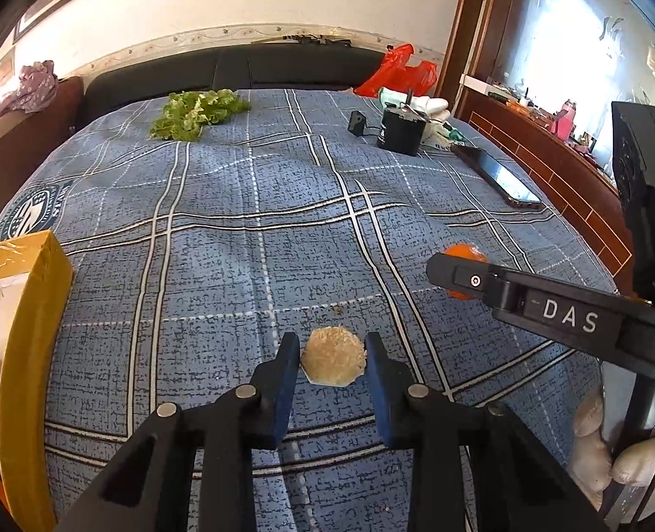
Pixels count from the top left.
lens-to-black container at column 400, row 130 distance (millimeters):
288
the phone at column 498, row 178 z distance from camera (millimeters):
296
camera range to the spot at column 372, row 45 (millimeters):
1138
lens-to-spot at column 365, row 491 distance (millimeters):
86
farther item, the blue plaid bedspread at column 255, row 256 vs the red bag at column 398, row 73:
red bag
the blue plaid bedspread at column 255, row 256–the phone at column 498, row 178 distance (millimeters):
327
d(the red bag at column 398, row 73, the black container at column 400, row 130) (millimeters):
820
